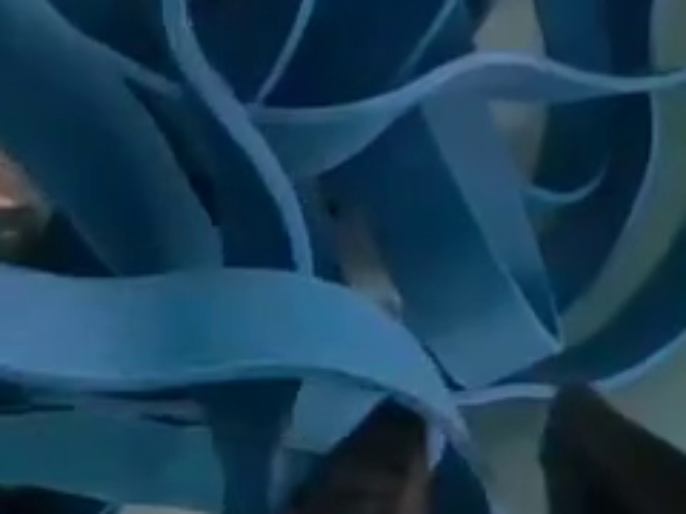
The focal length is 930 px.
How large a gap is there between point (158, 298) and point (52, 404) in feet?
0.085

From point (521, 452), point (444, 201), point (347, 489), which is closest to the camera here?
point (347, 489)

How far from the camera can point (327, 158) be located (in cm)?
11.4

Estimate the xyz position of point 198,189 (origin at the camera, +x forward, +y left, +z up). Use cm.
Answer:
(10.8, 1.6, 0.8)

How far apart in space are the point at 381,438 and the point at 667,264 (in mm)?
91

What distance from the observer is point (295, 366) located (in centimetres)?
9.3

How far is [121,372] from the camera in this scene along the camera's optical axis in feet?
0.285

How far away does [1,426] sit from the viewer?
4.28 inches

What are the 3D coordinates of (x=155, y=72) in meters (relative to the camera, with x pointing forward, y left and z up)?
(0.102, 0.020, 0.020)

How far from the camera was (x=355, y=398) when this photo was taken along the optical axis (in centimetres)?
10.7

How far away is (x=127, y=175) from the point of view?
104 mm

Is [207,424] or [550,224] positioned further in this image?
[550,224]

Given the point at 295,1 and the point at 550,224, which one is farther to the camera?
the point at 550,224

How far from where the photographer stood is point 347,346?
0.097 m

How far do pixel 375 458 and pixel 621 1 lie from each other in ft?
0.323

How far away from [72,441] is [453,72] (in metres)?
0.064

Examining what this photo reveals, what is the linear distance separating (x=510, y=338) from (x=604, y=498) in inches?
2.06

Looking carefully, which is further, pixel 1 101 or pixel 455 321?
pixel 455 321

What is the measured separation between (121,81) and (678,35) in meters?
0.105

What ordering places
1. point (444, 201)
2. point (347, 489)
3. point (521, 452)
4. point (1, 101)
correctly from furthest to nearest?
point (521, 452) → point (444, 201) → point (1, 101) → point (347, 489)

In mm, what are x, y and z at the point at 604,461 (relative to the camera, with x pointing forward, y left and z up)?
(81, -23, -18)

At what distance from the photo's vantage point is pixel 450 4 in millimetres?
116

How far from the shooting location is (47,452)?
0.112 meters
